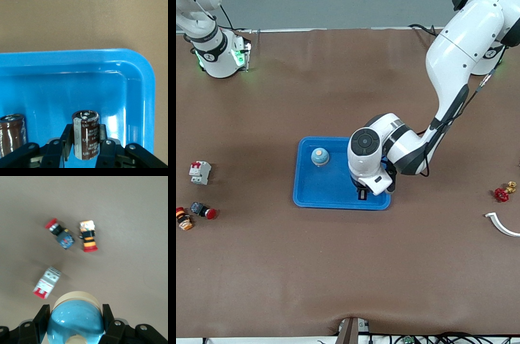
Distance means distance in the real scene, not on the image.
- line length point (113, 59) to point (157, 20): 3.2 inches
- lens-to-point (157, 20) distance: 6.2 inches
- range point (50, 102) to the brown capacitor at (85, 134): 2.6 inches
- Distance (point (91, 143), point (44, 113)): 3.0 inches
